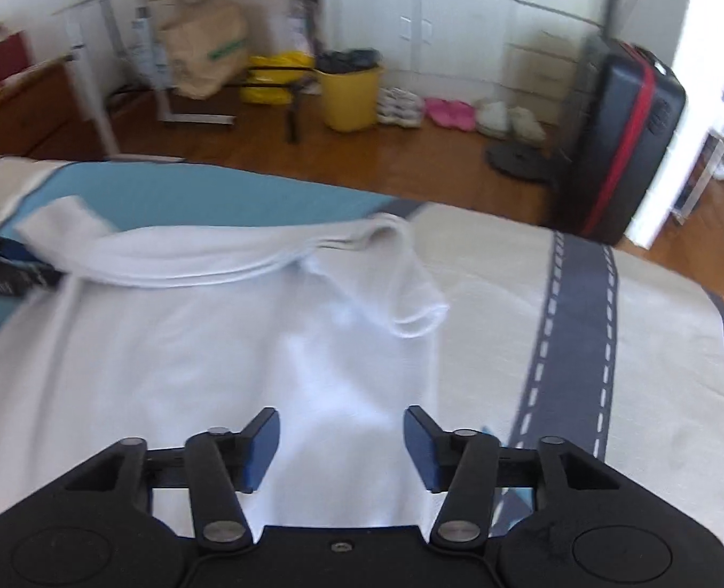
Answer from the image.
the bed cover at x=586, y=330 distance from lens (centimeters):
23
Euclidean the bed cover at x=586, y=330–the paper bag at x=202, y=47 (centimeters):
146
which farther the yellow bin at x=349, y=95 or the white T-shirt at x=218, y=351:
yellow bin
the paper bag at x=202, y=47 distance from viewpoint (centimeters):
113
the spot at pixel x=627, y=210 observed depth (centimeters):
80
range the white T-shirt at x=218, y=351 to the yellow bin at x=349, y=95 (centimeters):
116
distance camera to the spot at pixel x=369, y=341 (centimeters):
24
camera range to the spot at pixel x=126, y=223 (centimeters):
36
